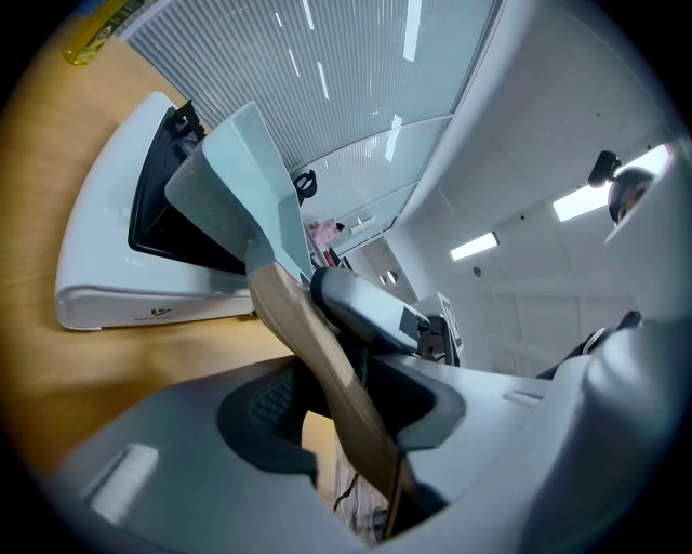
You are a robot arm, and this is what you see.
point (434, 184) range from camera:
2.23 metres
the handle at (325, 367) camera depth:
0.08 metres
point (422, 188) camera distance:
2.23 metres
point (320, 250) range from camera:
1.62 metres
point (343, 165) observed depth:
1.13 metres
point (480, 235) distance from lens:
2.23 metres
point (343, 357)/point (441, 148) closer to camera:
Point (343, 357)
